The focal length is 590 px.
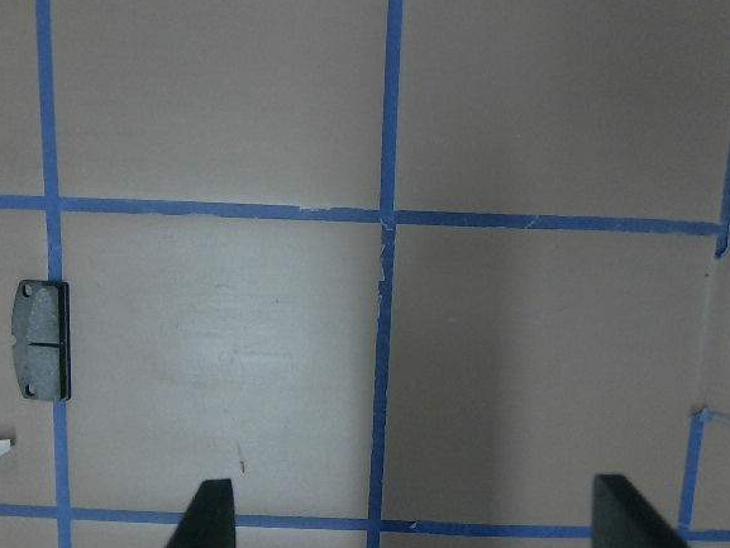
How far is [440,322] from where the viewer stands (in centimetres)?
43.2

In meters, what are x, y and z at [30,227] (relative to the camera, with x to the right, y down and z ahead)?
(-0.240, -0.034, 0.422)

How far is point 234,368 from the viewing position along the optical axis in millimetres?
437

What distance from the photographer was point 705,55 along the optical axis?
405 mm

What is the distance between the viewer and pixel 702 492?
0.45 meters

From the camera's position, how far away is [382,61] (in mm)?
405

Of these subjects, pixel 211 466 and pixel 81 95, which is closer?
pixel 81 95

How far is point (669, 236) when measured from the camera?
1.388 feet

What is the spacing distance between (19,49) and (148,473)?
32.0cm

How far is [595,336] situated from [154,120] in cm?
35.3

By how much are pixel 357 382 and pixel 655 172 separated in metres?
0.26

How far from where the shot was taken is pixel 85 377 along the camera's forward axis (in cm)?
43.8

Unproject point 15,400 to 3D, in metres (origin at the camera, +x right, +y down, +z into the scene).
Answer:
(-0.263, 0.096, 0.441)

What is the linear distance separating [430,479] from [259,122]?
29.4 centimetres

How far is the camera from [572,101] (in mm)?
409

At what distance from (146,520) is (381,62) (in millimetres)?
387

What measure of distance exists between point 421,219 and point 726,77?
0.23m

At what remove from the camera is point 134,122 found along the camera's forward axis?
41.2 cm

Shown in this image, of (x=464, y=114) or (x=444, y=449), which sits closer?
(x=464, y=114)

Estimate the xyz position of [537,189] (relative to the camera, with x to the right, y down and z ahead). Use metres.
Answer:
(0.122, -0.060, 0.418)

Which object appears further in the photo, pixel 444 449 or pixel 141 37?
pixel 444 449
